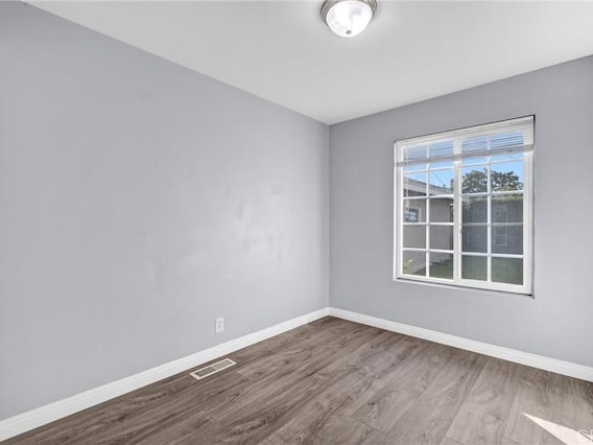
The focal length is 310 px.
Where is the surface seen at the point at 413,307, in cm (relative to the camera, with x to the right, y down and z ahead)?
(132, 96, 338)

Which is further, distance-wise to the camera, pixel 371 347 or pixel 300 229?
pixel 300 229

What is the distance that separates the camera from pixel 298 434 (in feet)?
6.12

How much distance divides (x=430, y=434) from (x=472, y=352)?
56.0 inches

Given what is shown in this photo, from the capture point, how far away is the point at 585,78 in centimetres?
238

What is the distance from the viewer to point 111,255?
2289mm

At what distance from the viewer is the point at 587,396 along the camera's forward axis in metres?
2.14

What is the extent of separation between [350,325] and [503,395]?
1.80 m

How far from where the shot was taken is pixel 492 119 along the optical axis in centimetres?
285

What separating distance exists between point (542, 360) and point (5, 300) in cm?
397

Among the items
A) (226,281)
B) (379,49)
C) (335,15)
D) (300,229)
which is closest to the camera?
(335,15)

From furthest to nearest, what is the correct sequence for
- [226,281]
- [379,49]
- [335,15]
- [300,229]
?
[300,229], [226,281], [379,49], [335,15]

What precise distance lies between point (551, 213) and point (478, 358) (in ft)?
4.77

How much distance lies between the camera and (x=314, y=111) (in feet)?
12.2

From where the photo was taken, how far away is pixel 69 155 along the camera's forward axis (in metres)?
2.12

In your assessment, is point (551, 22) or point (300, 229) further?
point (300, 229)

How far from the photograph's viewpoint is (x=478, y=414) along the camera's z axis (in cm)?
198

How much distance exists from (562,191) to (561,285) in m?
0.79

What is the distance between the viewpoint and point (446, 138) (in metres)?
3.25

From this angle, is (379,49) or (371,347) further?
(371,347)

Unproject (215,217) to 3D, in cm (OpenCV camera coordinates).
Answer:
(-76, -5, 294)

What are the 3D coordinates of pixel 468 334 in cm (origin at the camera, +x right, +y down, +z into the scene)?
(172, 112, 298)

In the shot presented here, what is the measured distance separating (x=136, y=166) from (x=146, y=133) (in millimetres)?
285
